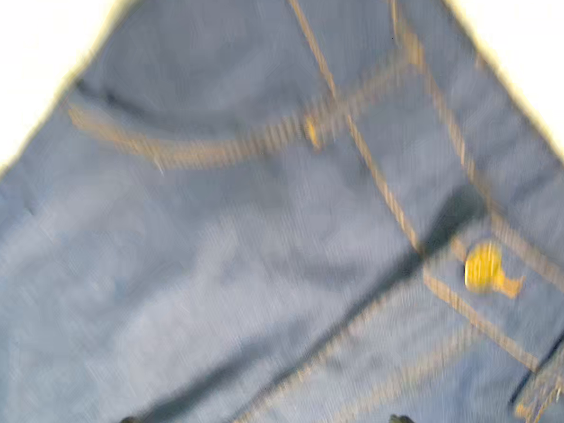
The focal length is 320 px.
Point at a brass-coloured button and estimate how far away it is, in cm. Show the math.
Position in the image: (480, 267)
Edges: (490, 291), (498, 245)
Apparent size = sqrt((498 - 490)**2 + (291 - 245)**2) = 47 px
Real size ~ 2.3 cm
Distance from the camera = focal length * real size / apparent size = 320 * 2.3 / 47 = 15.7 cm
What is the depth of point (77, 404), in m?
0.235
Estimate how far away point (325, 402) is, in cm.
19.8
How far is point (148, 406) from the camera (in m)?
0.223
